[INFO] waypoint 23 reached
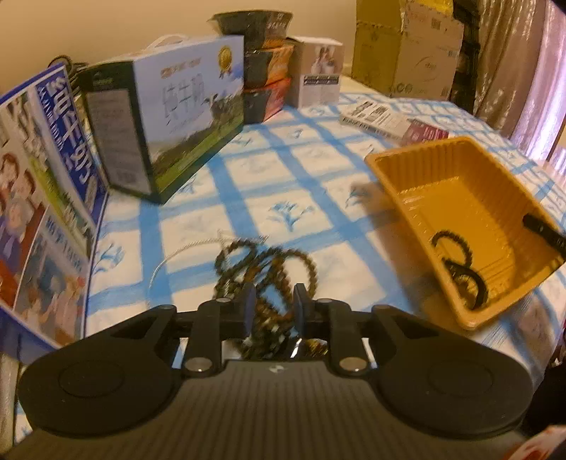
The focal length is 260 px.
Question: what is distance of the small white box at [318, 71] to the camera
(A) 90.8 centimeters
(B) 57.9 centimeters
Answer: B

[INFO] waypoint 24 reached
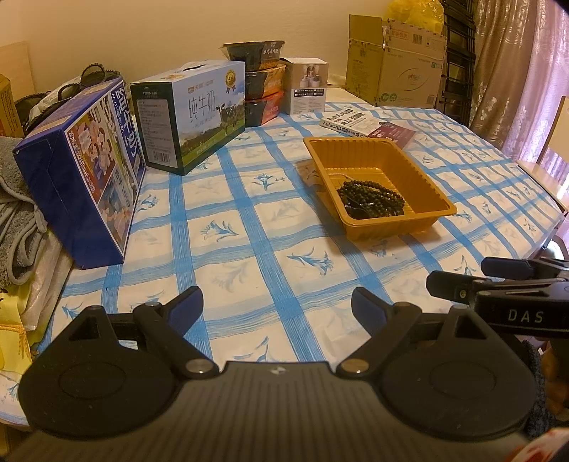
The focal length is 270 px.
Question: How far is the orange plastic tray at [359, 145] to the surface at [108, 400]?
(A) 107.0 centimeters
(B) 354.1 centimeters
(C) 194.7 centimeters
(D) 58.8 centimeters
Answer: D

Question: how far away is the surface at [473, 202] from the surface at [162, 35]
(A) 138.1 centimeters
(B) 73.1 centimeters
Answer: A

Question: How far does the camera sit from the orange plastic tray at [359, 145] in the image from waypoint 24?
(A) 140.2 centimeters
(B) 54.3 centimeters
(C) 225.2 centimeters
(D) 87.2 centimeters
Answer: B

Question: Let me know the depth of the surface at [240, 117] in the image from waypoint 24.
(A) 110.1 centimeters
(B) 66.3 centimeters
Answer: B

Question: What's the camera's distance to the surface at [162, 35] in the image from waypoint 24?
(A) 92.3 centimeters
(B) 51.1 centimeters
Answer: A

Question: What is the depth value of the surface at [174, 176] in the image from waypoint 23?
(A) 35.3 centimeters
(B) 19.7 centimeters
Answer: A

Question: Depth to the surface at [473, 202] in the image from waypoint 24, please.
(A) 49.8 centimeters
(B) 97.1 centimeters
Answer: A

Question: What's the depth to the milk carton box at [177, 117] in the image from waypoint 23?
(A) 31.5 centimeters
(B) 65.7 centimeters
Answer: A

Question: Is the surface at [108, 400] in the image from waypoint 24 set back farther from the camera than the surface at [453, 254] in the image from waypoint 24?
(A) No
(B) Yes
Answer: A

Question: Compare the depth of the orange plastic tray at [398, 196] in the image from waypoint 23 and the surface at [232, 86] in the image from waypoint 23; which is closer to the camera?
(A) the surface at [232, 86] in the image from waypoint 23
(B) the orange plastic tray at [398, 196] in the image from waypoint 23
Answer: B

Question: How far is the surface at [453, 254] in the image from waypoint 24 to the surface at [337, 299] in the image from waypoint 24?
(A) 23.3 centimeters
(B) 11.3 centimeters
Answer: A

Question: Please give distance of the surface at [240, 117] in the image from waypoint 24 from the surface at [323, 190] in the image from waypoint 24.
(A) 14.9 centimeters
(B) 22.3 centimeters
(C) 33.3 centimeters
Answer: C

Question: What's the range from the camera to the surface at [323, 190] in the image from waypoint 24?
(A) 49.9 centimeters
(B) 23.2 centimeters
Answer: A

